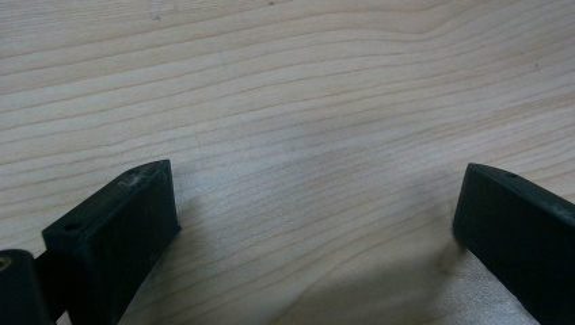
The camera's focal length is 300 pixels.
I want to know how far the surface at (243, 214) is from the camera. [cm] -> approximately 9.9 cm
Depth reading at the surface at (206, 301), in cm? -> approximately 8.8 cm
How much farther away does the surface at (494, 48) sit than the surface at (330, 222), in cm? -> approximately 3.3 cm
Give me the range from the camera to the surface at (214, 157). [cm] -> approximately 10.8 cm
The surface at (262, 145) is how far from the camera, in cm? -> approximately 11.0 cm
